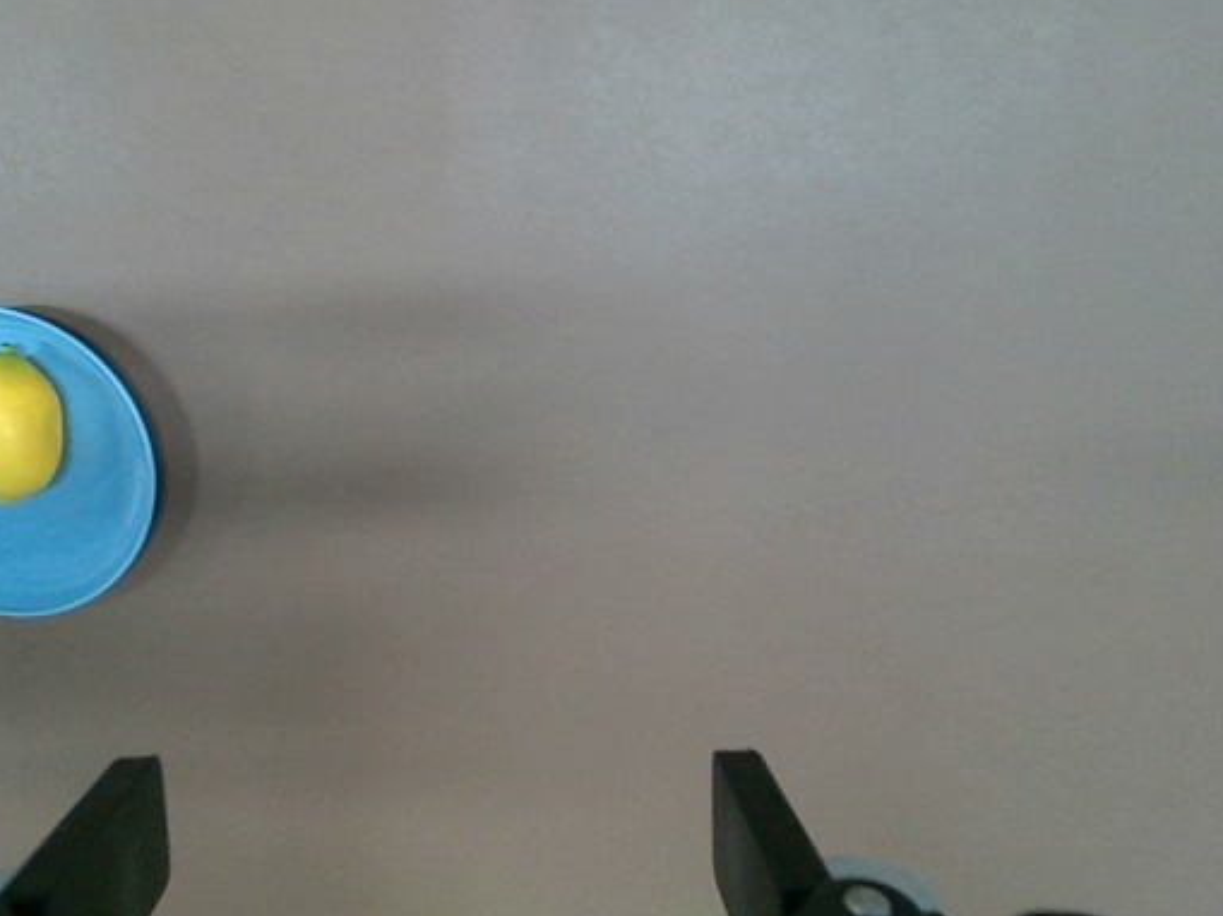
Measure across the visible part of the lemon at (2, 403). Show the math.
Real size ≈ 9.1 cm
Edges: (2, 347), (2, 503)
Apparent size = 503 - 347 = 156 px
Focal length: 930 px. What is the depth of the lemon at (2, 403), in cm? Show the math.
Distance from the camera = focal length · real size / apparent size = 930 · 9.1 / 156 = 54.2 cm
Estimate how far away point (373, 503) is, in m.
0.582
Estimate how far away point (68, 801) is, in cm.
65.2
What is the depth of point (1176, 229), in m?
0.510
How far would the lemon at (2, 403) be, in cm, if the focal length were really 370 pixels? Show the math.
Distance from the camera = focal length · real size / apparent size = 370 · 9.1 / 156 = 21.6 cm
